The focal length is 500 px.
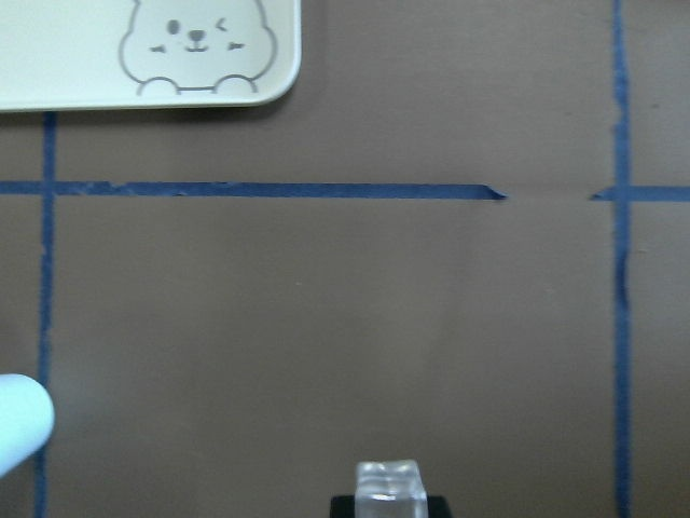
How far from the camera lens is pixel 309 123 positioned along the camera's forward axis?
13.51 inches

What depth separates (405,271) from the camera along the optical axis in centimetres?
33.5

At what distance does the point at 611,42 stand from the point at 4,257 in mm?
446

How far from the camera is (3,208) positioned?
0.361 metres

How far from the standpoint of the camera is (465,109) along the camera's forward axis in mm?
334

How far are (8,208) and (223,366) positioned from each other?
7.72 inches

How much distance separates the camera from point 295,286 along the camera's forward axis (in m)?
0.342

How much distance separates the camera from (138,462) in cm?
34.8

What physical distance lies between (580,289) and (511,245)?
0.052 metres

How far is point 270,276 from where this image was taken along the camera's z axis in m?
0.343

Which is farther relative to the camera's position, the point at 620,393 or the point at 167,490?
the point at 167,490

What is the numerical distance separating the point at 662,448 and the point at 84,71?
0.468 metres

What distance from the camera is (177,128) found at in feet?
1.152

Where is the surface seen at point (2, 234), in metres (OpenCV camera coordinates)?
(-0.250, -0.016, 0.361)

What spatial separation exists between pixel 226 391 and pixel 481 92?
0.874ft

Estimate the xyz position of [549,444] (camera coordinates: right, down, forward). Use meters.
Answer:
(0.132, 0.121, 0.324)

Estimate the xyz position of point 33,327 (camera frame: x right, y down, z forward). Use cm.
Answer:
(-22.4, 5.0, 35.7)

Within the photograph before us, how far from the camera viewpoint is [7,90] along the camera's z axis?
1.186 feet

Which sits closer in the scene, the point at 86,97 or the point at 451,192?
the point at 451,192

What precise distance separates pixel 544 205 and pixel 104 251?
30.5 centimetres
